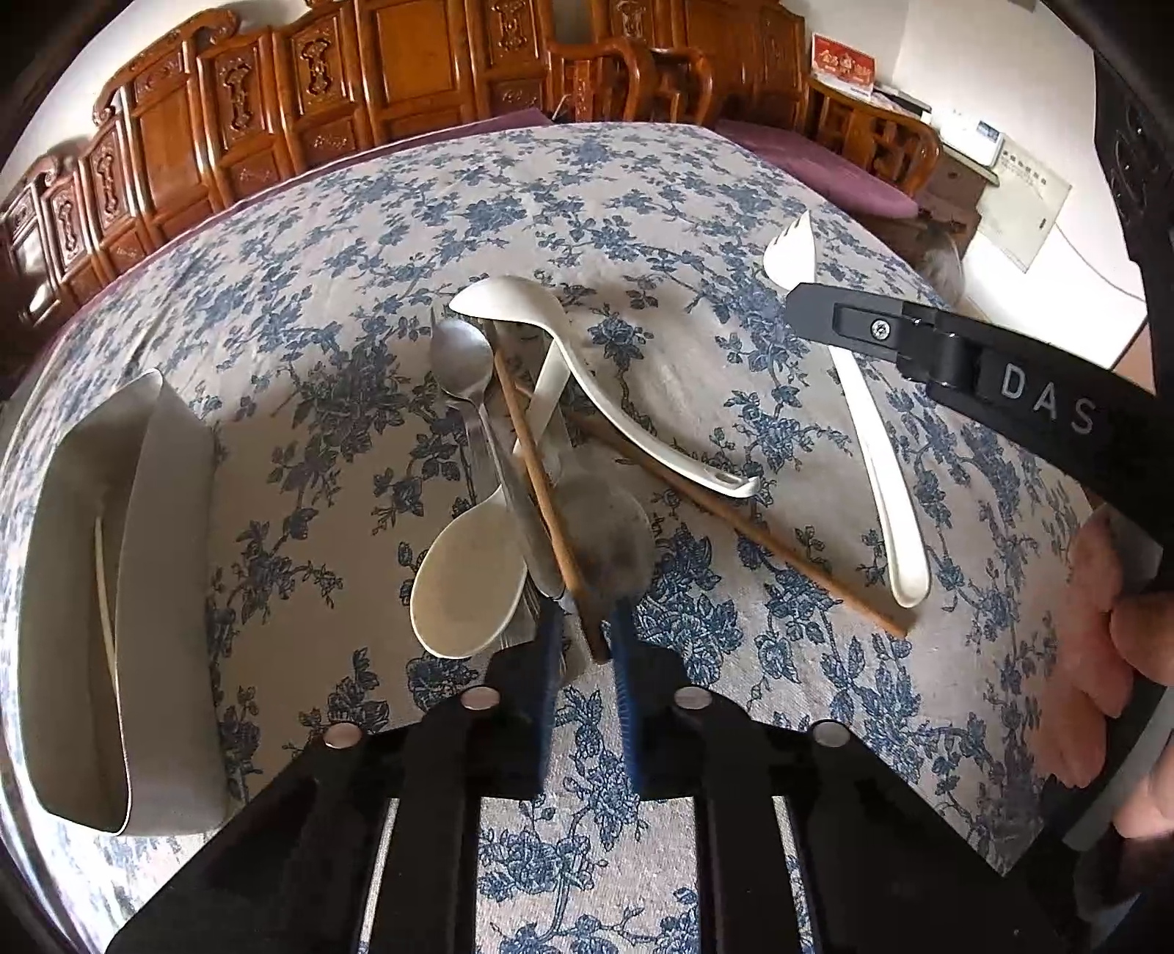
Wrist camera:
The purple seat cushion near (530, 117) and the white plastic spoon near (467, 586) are 113 centimeters apart.
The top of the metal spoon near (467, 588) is 3 centimeters above the work surface.
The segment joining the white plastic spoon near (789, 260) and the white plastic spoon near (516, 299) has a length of 12 centimeters.
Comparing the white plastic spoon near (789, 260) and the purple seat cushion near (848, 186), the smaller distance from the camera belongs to the white plastic spoon.
